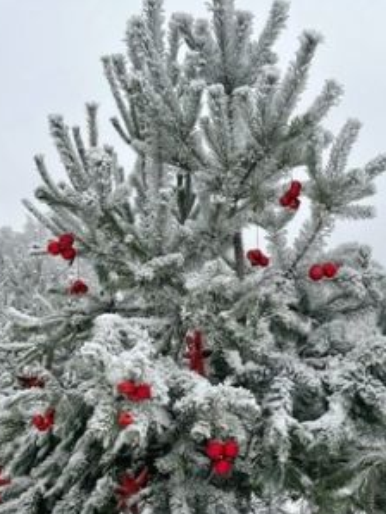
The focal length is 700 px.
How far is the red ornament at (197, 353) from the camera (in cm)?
448.0
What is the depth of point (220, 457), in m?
3.764
